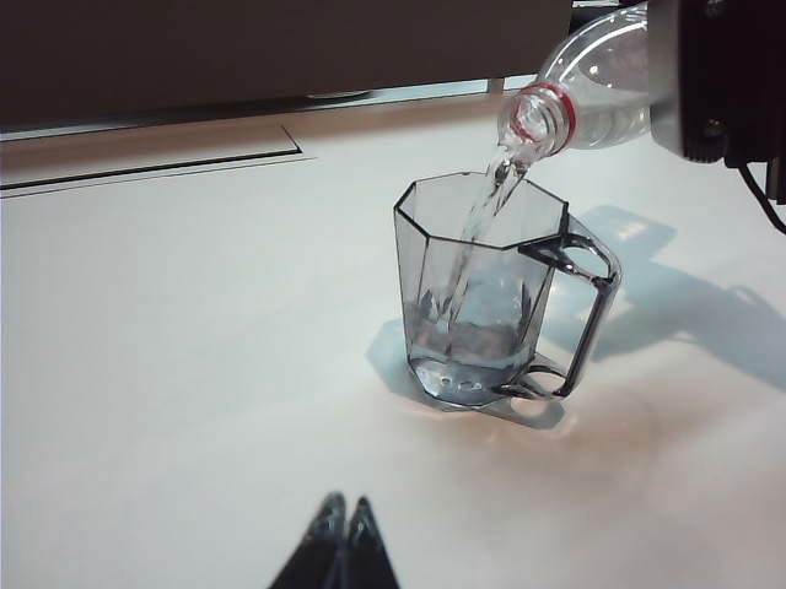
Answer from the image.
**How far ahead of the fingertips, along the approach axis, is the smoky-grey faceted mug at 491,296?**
about 6.1 in

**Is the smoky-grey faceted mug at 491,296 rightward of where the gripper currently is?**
yes

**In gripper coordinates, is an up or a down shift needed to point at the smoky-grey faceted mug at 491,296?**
down

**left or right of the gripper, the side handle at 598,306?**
right

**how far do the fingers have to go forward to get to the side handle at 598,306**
about 5.6 in

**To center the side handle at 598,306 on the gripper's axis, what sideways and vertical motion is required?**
3.6 in to the right, then 1.5 in down

